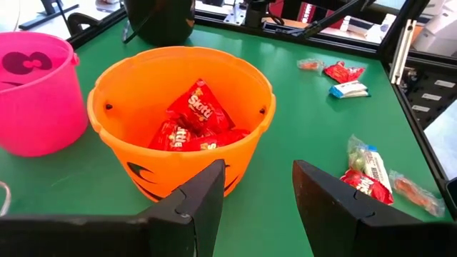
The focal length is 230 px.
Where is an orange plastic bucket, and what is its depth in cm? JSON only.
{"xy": [145, 81], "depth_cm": 27.5}
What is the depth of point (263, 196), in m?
0.30
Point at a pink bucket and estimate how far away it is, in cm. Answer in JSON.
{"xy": [43, 115], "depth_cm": 27.1}
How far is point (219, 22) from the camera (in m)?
0.65
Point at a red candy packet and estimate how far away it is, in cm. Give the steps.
Pixel: (196, 108)
Endpoints: (185, 124), (218, 101)
Size in the image = √((218 − 185)² + (124 − 101)²) = 40 px
Actual size ≈ 5.5 cm
Distance = focal length × actual size / size in the image = 230 × 5.5 / 40 = 31.6 cm
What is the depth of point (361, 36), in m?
0.69
